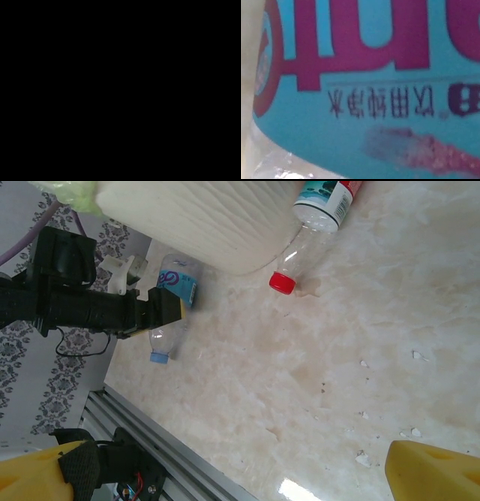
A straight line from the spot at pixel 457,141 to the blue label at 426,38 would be three centimetres long.
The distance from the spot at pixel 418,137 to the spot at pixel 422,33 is three centimetres.
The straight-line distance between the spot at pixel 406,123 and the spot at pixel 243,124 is seven centimetres.
